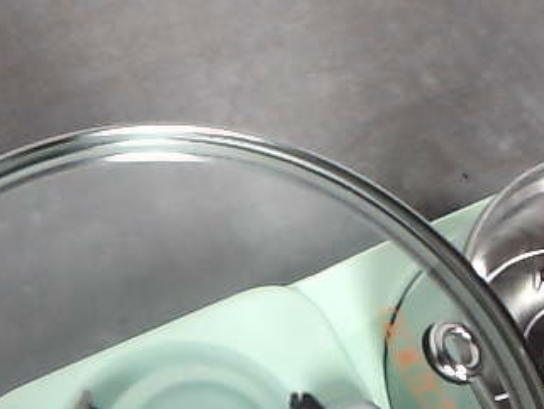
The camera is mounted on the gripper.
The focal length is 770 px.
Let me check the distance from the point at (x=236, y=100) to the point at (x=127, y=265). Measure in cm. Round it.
13 centimeters or so.
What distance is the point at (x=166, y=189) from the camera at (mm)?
Around 447 millimeters.
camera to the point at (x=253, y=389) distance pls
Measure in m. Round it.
Roughly 0.11 meters from the viewpoint.
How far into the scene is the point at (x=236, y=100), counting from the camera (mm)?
About 479 millimeters from the camera.
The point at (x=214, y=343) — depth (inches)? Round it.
Roughly 13 inches.
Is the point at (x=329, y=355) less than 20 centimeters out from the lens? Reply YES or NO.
NO
